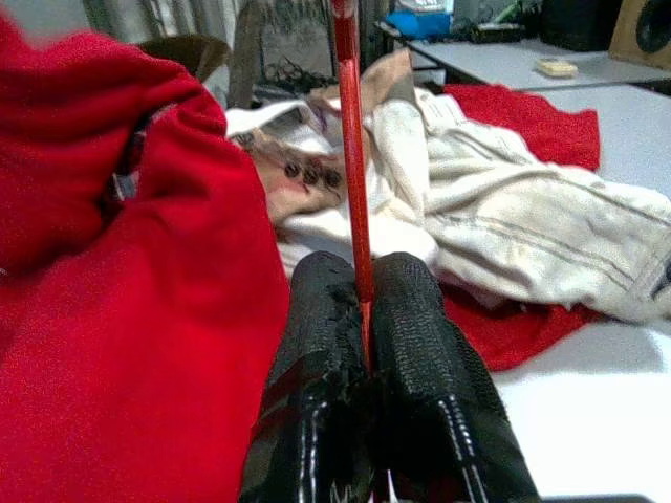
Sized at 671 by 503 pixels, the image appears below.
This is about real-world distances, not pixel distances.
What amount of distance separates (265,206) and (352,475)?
195 mm

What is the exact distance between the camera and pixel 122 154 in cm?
26.1

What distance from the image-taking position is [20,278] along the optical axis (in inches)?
9.52

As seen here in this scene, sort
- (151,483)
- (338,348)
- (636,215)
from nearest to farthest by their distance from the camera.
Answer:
(338,348)
(151,483)
(636,215)

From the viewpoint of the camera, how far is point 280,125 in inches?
12.67

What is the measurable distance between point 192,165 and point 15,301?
0.405 ft

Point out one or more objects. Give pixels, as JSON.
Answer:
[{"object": "thin red hanger", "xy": [353, 189]}]

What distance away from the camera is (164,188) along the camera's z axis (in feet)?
0.838

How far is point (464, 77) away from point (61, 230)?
0.870 meters

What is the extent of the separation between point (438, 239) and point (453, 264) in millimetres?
17

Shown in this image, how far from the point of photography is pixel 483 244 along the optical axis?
9.38 inches

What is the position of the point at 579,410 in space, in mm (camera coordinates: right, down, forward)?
(117, 80, 207)

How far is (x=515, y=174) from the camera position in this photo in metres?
0.249

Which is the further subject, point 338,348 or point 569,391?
point 569,391

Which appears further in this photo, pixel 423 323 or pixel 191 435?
pixel 191 435

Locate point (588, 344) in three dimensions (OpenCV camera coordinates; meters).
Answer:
(0.141, 0.056, 0.241)

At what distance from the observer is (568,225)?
232 mm

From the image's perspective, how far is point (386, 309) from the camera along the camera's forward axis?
0.072 m
